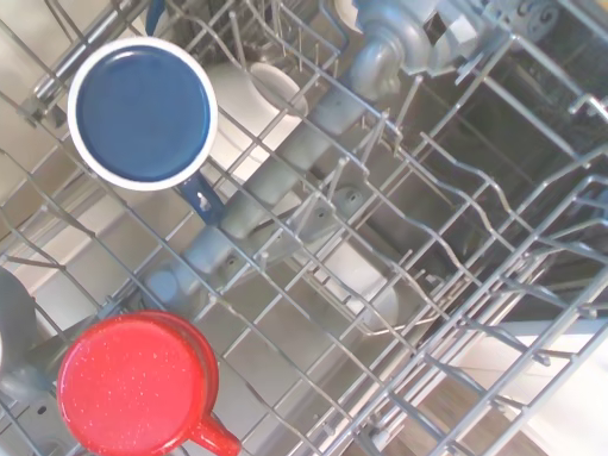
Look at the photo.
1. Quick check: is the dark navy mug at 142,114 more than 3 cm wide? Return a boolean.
true
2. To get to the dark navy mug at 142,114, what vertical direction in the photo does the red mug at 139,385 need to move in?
up
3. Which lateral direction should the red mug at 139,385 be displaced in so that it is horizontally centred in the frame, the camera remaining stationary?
right
